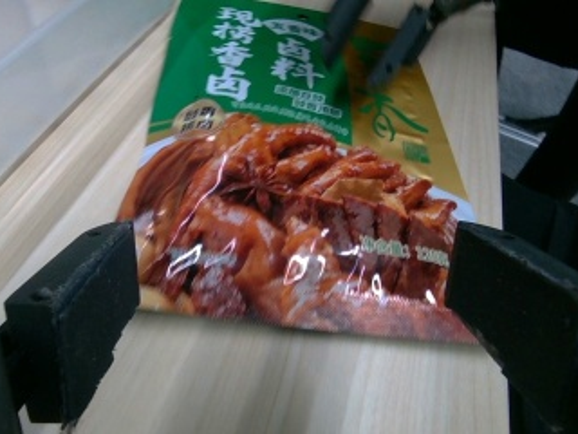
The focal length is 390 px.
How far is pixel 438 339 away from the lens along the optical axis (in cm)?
15.8

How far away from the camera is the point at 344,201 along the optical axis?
0.175 m

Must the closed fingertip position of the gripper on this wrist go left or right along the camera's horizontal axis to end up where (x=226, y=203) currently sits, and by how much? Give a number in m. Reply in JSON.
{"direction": "left", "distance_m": 0.026}

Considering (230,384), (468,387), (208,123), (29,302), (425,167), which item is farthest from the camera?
(425,167)

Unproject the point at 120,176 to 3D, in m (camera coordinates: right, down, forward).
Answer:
(-0.075, -0.018, 0.168)

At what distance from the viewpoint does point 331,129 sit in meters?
0.199

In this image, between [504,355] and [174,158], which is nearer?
[504,355]

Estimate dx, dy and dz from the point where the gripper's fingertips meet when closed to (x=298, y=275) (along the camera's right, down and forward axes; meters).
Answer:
(0.003, 0.015, 0.039)

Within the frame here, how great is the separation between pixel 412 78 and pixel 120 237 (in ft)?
0.734

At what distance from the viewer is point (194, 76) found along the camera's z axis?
0.199 meters

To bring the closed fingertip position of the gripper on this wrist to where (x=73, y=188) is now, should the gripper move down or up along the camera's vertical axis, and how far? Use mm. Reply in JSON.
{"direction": "up", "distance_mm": 19}

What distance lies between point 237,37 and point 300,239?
136 millimetres

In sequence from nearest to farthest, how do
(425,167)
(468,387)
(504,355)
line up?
(504,355)
(468,387)
(425,167)

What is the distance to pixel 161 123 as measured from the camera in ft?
0.595

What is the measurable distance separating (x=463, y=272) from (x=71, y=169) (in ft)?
0.514

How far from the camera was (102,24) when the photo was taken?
17.1 cm

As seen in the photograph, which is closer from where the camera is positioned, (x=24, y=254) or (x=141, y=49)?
(x=24, y=254)

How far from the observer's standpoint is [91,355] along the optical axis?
0.226 feet

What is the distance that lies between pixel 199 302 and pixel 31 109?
0.101 m

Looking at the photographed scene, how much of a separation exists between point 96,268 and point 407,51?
0.166 meters

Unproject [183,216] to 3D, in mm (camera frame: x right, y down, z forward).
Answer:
(-42, 0, 153)

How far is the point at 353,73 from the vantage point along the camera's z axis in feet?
0.760

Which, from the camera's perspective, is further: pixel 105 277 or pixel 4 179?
pixel 4 179

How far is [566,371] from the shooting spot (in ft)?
0.221

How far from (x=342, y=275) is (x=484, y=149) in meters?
0.137

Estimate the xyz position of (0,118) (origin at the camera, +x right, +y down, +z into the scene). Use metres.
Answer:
(-0.103, -0.035, 0.131)

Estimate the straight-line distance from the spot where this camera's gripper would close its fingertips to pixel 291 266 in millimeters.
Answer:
41
